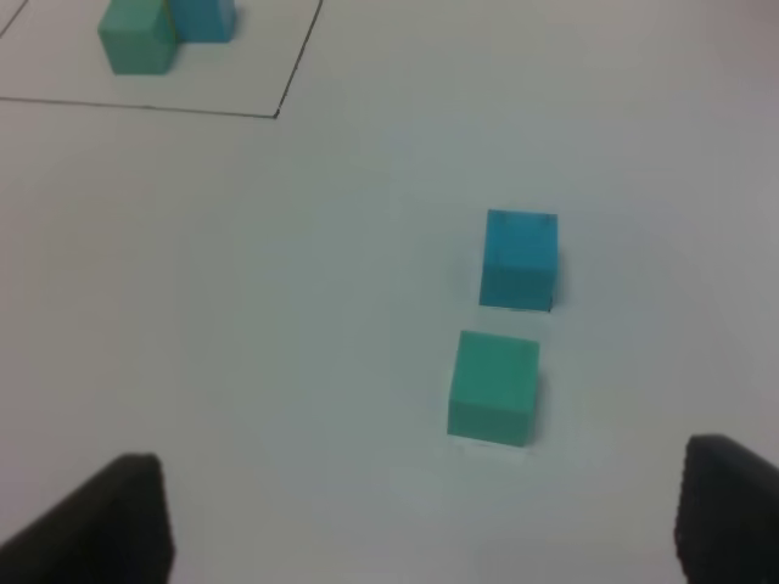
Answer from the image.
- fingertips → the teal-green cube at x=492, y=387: 24.3 cm
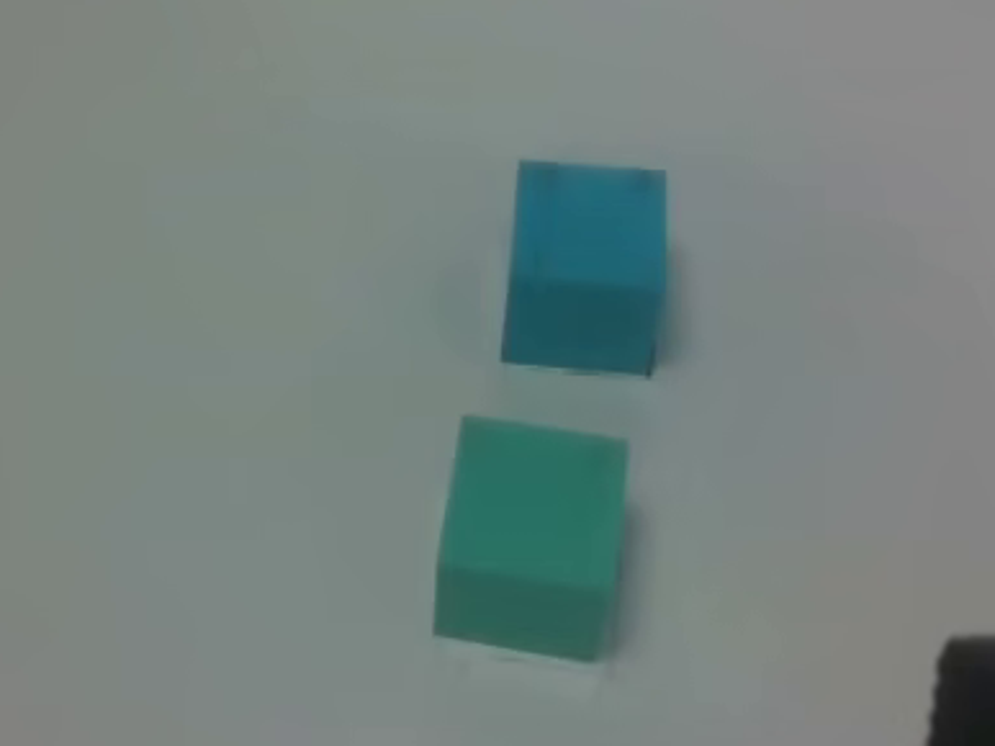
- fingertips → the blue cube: 29.6 cm
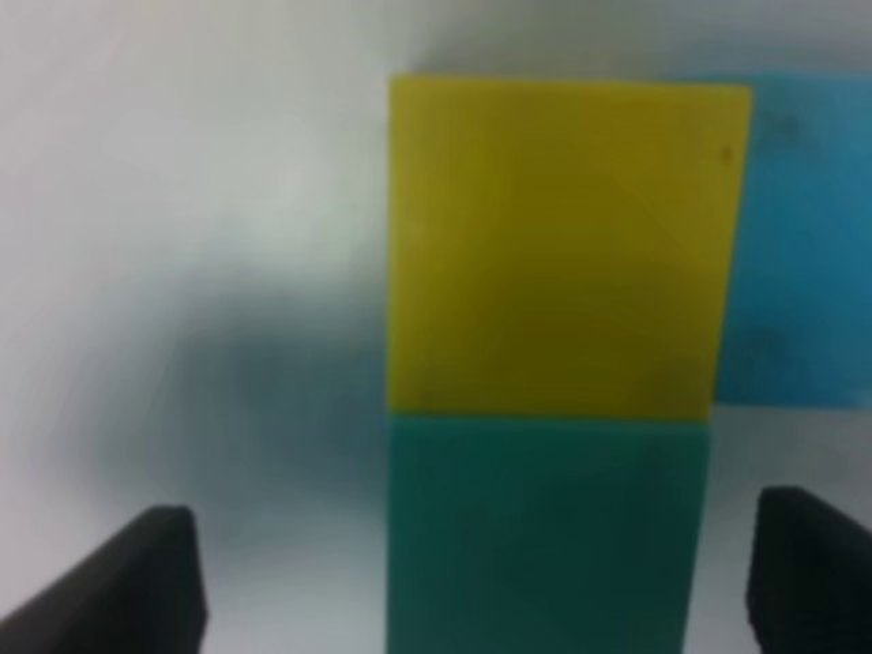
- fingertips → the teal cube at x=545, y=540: 1.5 cm
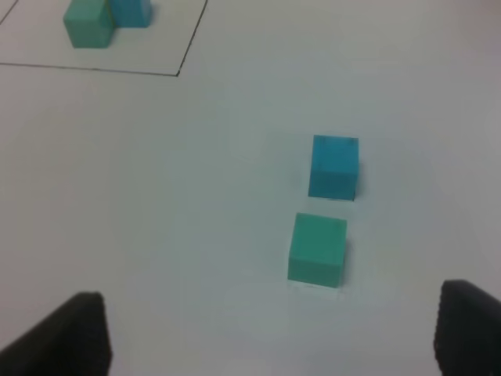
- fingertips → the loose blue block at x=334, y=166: 29.6 cm
